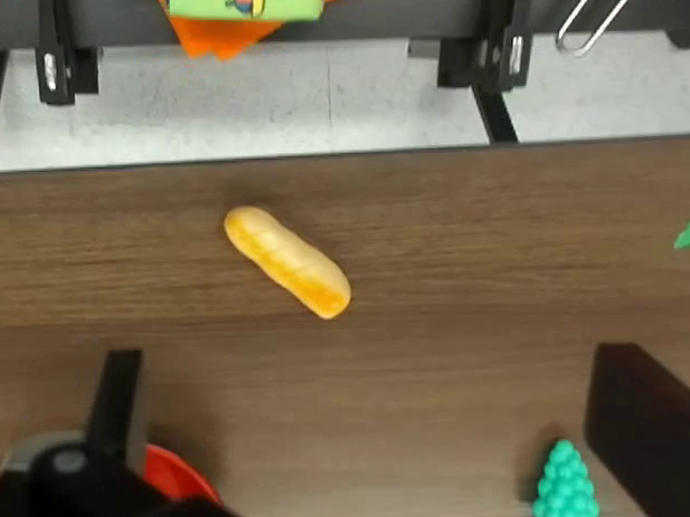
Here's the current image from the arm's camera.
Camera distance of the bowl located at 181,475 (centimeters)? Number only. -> 53.5
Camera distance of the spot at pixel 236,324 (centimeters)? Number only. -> 55.8
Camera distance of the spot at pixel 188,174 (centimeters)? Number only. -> 52.2
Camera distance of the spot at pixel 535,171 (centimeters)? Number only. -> 55.1
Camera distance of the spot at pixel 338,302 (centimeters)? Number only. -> 53.3
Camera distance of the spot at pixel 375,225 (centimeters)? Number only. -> 54.8
